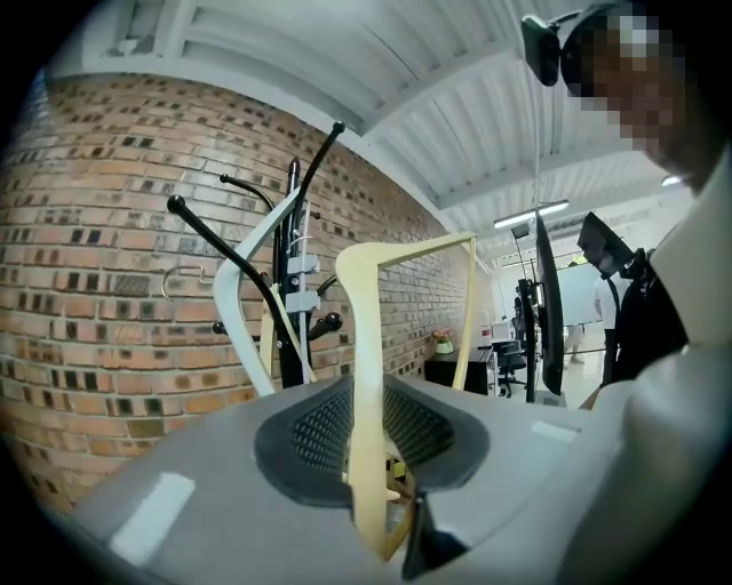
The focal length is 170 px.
As the crow flies, the coat rack @ (293, 285) to the surface at (382, 218) is 94.9 cm.
Seen from the camera, the surface at (423, 369) lies at a depth of 111.1 cm.
Of the coat rack @ (293, 285) and the surface at (382, 218), the one with the larger depth is the surface at (382, 218).
The surface at (405, 365) appears at a camera distance of 96.1 cm.
The range from the camera to the surface at (453, 278) is 198.9 cm.
From the look of it, the surface at (454, 199) is 210.8 cm from the camera.
